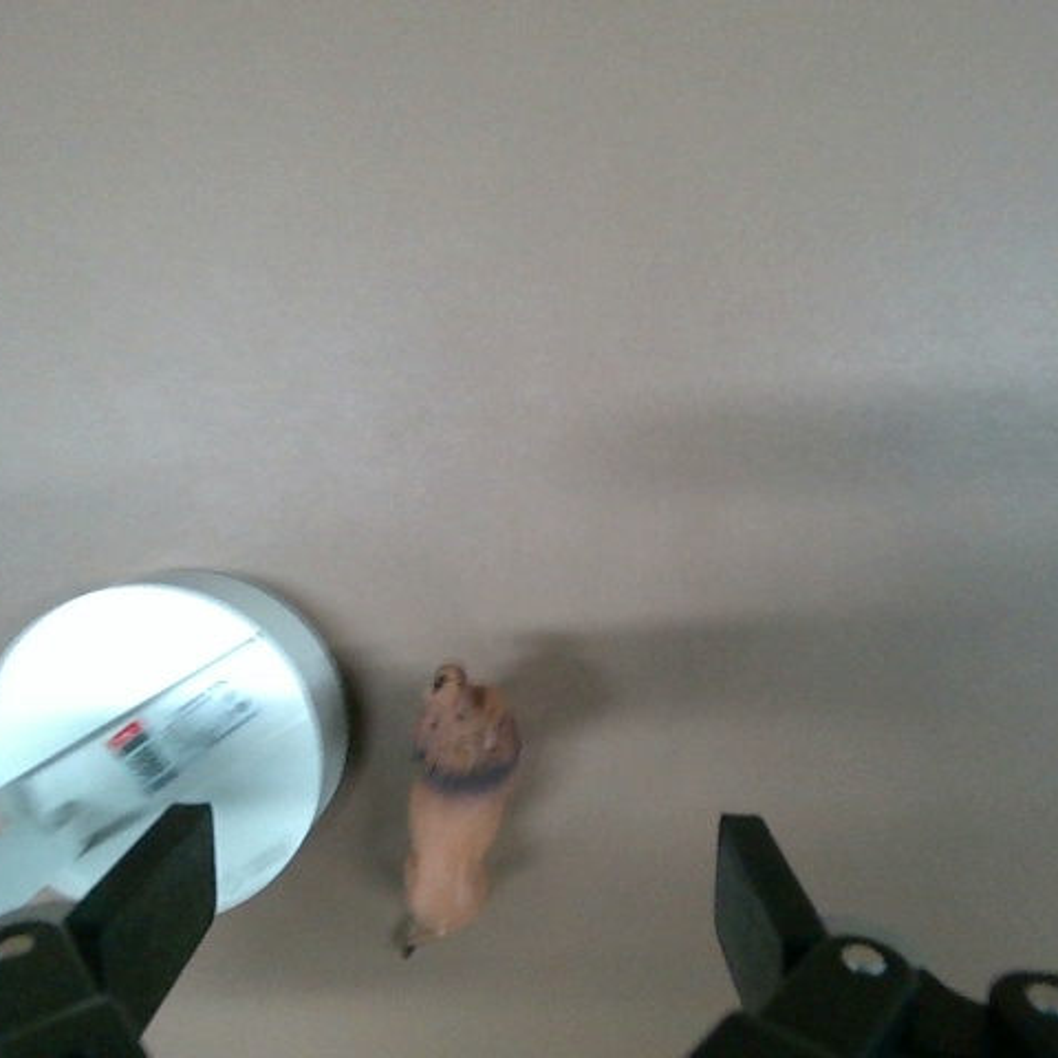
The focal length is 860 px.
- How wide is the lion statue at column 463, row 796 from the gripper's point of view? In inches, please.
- about 1.2 inches
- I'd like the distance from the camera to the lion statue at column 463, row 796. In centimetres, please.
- about 25.0 centimetres
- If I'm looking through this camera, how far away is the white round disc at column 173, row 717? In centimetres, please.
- about 29.1 centimetres
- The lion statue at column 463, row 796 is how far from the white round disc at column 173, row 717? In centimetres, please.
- about 11.1 centimetres
